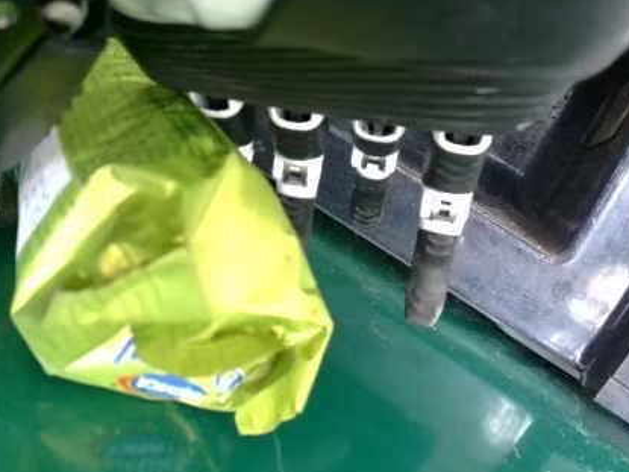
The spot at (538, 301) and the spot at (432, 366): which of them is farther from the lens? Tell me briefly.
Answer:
The spot at (538, 301).
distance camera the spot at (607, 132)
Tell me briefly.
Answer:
I'd say 0.225 m.
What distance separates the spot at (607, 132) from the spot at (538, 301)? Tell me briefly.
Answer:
Around 0.082 m, point to point.
